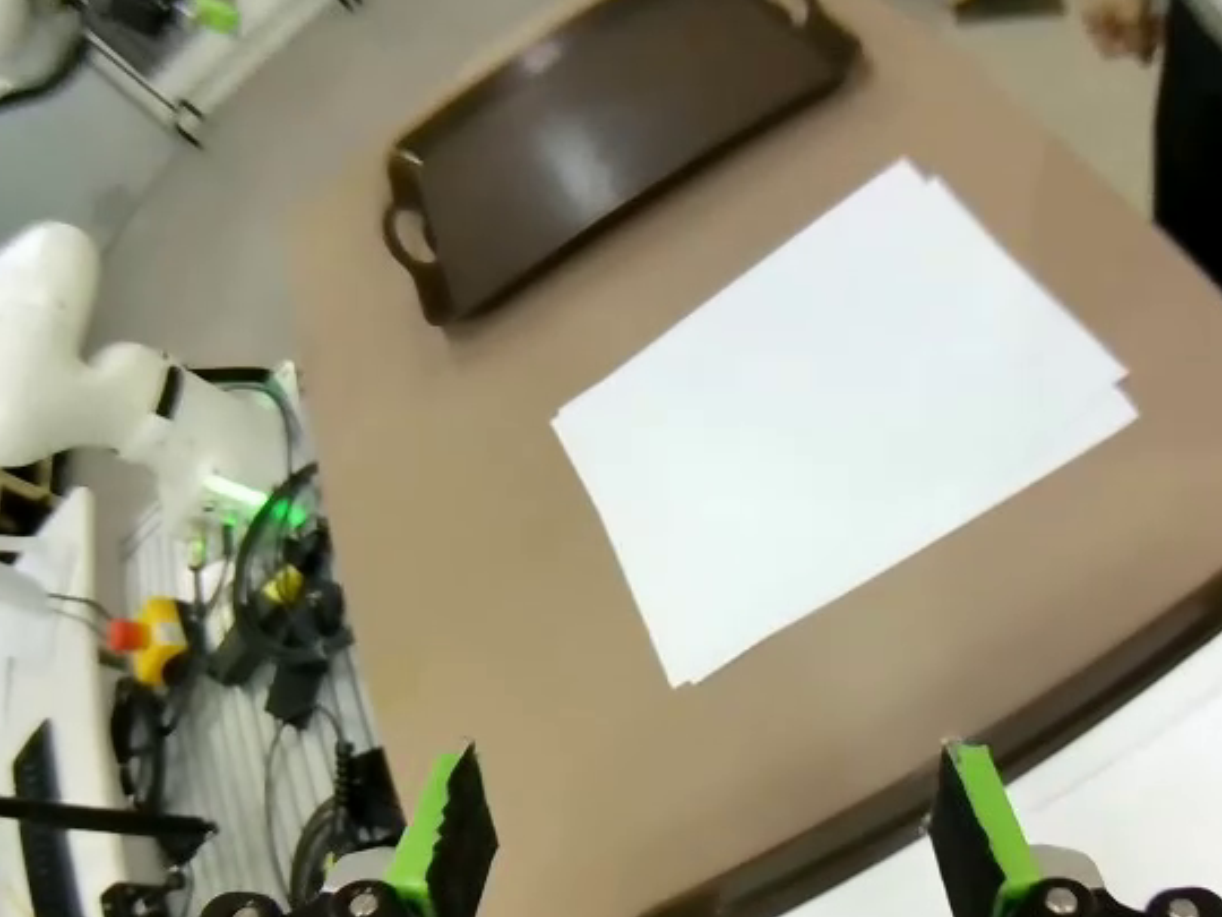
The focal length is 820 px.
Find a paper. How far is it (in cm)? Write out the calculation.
Location: (888, 376)
Endpoints: (609, 535), (1033, 283)
Size in the image = sqrt((1033 - 609)^2 + (535 - 283)^2) = 493 px
Real size: about 29.5 cm
Distance from the camera = focal length * real size / size in the image = 820 * 29.5 / 493 = 49.1 cm
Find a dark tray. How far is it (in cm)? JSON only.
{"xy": [711, 48], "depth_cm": 60.7}
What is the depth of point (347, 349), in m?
0.653
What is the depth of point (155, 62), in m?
3.055
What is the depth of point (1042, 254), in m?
0.444
